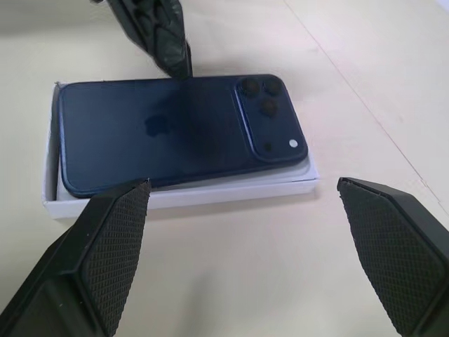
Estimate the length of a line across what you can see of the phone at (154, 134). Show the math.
Actual span ≈ 16.5 cm
Edge pixels: (60, 141), (299, 125)
Span in pixels = √((299 - 60)² + (141 - 125)²) = 240 px
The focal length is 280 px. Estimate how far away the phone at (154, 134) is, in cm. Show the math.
Depth = focal length · actual span / span in pixels = 280 · 16.5 / 240 = 19.2 cm
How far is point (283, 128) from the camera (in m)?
0.207
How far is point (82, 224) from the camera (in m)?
0.065
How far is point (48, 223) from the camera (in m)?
0.150
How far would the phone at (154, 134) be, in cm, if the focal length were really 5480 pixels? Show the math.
Depth = focal length · actual span / span in pixels = 5480 · 16.5 / 240 = 376.8 cm
